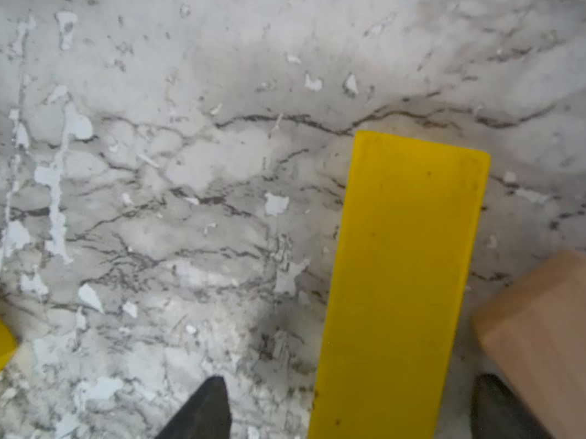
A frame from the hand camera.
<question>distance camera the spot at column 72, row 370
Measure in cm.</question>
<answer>Roughly 13.0 cm.</answer>
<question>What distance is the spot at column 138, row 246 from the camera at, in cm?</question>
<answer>Roughly 11.6 cm.</answer>
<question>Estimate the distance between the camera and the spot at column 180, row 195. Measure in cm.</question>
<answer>Roughly 11.0 cm.</answer>
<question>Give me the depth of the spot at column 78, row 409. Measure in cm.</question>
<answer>Roughly 13.2 cm.</answer>
